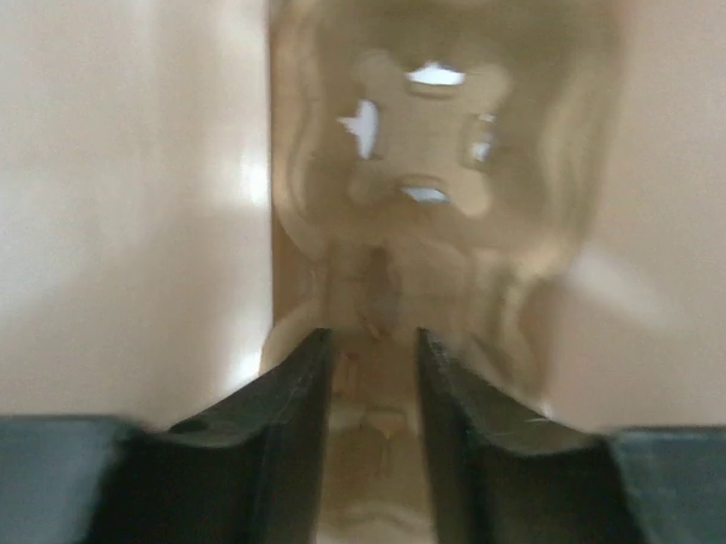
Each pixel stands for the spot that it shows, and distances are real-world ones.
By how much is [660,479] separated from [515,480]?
2.1 cm

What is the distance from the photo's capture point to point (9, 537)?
0.03m

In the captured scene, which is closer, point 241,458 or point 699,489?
point 699,489

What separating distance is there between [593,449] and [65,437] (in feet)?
0.13

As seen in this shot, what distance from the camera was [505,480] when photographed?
0.05 m

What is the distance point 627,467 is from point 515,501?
24 mm

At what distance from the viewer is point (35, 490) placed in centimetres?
3.1

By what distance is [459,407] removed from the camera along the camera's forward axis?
8.3 centimetres

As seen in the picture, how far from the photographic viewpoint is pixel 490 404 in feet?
0.28

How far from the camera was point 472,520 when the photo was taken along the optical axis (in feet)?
0.22

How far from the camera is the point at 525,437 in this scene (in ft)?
0.22

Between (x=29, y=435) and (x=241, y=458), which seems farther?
(x=241, y=458)

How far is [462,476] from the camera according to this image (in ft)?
0.25

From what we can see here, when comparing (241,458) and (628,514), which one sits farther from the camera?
(241,458)

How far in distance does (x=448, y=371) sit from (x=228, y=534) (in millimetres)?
59

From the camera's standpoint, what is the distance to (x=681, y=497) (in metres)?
0.03

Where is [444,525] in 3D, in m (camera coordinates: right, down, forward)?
(0.017, 0.053, 0.096)

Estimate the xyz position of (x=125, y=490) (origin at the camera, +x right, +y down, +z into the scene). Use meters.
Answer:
(-0.019, 0.018, 0.038)

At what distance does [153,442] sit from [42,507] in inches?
0.42

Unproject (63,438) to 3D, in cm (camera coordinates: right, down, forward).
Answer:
(-2.1, 1.2, 3.4)
